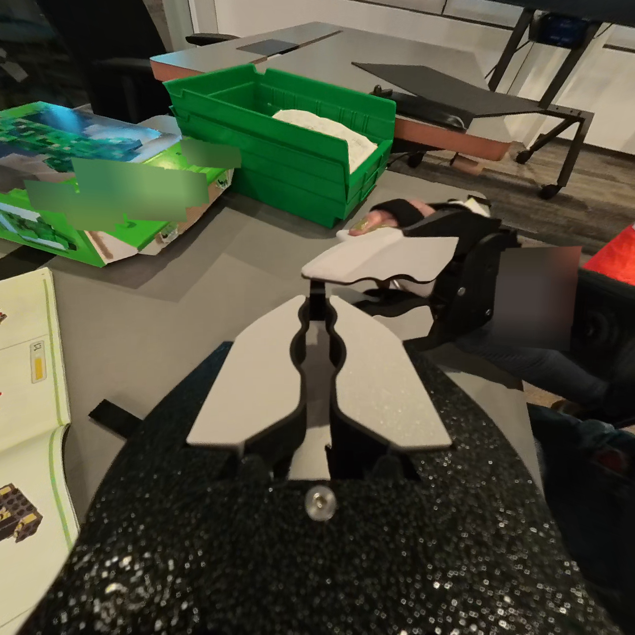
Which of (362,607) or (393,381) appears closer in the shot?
(362,607)

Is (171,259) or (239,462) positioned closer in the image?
(239,462)

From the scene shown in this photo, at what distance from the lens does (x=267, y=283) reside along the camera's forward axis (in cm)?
33.7

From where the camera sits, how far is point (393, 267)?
0.147 m

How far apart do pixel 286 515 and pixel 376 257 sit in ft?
0.390

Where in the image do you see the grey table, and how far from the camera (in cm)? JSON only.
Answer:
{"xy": [172, 326], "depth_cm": 28.3}

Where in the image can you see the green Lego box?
(86,185)

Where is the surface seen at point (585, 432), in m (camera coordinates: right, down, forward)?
(0.324, 0.138, 0.321)

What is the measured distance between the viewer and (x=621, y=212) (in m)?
2.117

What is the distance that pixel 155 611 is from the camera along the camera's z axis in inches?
1.50

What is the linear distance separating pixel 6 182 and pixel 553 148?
13.680 ft

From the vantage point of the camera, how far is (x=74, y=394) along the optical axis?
23.2cm

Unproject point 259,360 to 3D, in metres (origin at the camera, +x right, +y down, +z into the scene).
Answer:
(-0.019, 0.014, 0.087)

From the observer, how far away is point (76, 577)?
0.044 m

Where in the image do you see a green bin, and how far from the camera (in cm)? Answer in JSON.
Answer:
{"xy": [275, 144], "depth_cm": 35.2}

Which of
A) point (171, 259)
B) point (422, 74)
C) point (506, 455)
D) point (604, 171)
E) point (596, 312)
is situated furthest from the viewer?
point (604, 171)

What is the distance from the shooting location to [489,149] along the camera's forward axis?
498 mm

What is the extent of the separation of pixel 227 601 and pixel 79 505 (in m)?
0.232

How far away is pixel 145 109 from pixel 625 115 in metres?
4.290

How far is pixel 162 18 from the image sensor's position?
2.888 metres

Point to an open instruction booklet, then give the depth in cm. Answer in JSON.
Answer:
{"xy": [27, 378], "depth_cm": 23.3}
